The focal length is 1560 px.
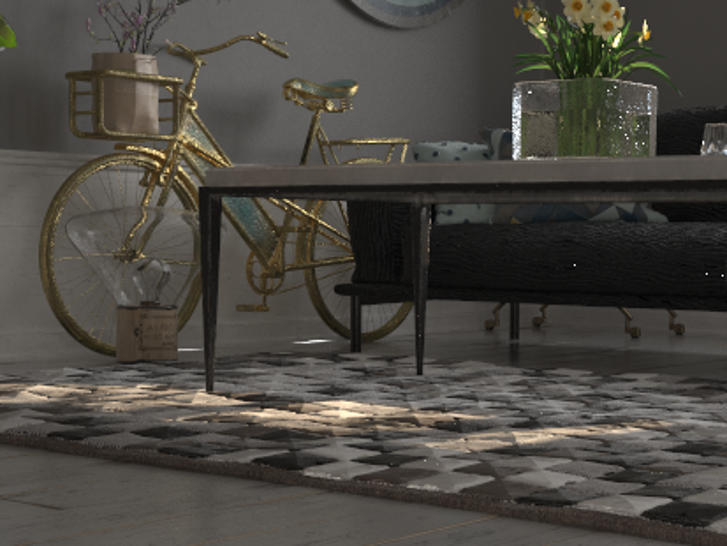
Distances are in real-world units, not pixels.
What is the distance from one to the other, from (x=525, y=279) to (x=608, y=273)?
282 mm

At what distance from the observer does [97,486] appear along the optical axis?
7.55 ft

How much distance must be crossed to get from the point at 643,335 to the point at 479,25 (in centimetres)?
139

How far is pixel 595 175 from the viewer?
2734mm

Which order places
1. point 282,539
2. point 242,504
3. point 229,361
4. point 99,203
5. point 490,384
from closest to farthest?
1. point 282,539
2. point 242,504
3. point 490,384
4. point 229,361
5. point 99,203

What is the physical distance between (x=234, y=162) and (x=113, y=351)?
90 cm

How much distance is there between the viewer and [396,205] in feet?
15.8

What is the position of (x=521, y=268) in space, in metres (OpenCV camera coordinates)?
(0.45, -0.01, 4.38)

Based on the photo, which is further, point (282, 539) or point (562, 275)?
point (562, 275)

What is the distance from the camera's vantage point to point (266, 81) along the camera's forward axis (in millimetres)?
5307

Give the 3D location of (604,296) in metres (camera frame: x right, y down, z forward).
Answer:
(0.66, 0.06, 4.22)

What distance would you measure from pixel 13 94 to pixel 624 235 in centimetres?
178

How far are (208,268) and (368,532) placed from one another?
156 centimetres

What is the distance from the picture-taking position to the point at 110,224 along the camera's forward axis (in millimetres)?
4220

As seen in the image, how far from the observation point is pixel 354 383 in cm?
365

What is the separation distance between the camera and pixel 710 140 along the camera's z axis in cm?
297

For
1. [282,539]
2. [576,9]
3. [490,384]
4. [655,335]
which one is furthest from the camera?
[655,335]

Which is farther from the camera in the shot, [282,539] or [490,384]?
[490,384]

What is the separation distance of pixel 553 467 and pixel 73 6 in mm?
2901

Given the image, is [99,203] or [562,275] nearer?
[562,275]

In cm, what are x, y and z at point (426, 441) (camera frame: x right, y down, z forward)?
(11, 28, 263)

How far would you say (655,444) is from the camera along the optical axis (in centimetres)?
256

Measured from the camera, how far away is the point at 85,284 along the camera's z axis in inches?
188
